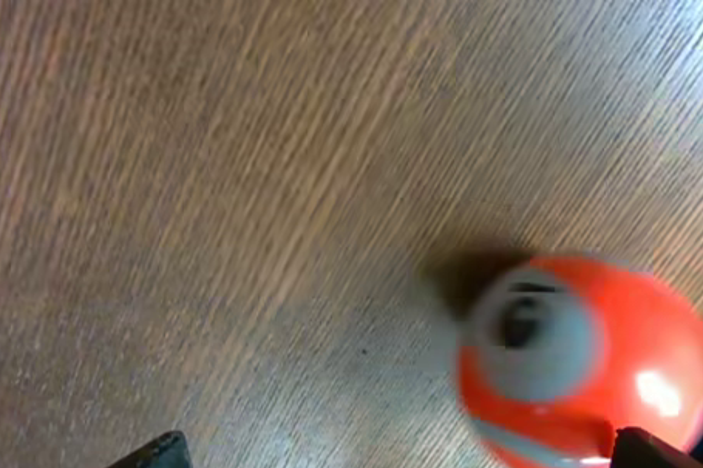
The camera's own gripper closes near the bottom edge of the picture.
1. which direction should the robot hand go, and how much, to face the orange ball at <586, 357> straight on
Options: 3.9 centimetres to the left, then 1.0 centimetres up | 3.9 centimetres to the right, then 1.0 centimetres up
3.9 centimetres to the right, then 1.0 centimetres up
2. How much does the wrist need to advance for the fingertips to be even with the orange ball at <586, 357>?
1.8 centimetres
